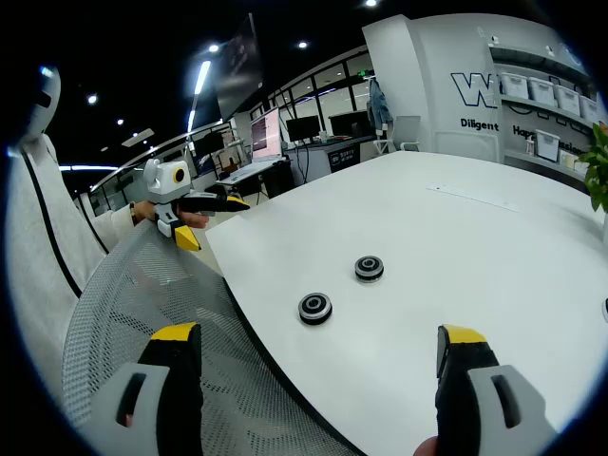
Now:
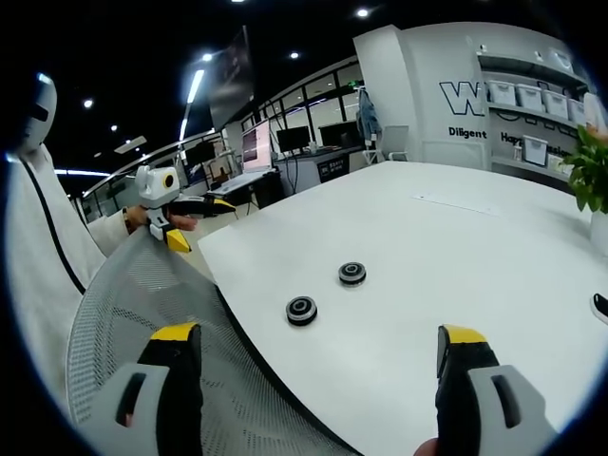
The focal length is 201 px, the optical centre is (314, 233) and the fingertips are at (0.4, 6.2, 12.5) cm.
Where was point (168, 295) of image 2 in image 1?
[175, 290]
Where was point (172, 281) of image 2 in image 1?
[180, 275]
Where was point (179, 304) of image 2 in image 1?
[185, 299]
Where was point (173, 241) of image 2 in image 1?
[181, 239]
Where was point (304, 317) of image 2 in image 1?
[318, 316]
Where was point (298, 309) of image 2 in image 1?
[312, 307]
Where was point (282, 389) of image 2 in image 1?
[290, 387]
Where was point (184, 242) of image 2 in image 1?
[194, 240]
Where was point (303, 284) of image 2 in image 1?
[316, 279]
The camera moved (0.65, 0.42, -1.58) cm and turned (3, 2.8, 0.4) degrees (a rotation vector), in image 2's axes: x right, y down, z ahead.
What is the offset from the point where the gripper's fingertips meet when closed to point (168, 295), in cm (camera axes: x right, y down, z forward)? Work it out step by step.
In image 1: (175, 290)
Lens distortion: too large to triangulate
Depth ≈ 22.0 cm
Right of the camera ≈ -20.7 cm
Down from the camera ≈ 8.9 cm
Offset = (right, down, depth) - fingertips = (-20.7, 8.9, 22.0) - (0.4, 6.2, 12.5) = (-21.1, 2.7, 9.5) cm
Between the fingers? no
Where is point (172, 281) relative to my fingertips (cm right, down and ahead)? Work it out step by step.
In image 1: (180, 275)
Lens distortion: too large to triangulate
Depth ≈ 25.2 cm
Right of the camera ≈ -22.3 cm
Down from the camera ≈ 7.6 cm
Offset = (right, down, depth) - fingertips = (-22.3, 7.6, 25.2) - (0.4, 6.2, 12.5) = (-22.7, 1.4, 12.7) cm
Between the fingers? no
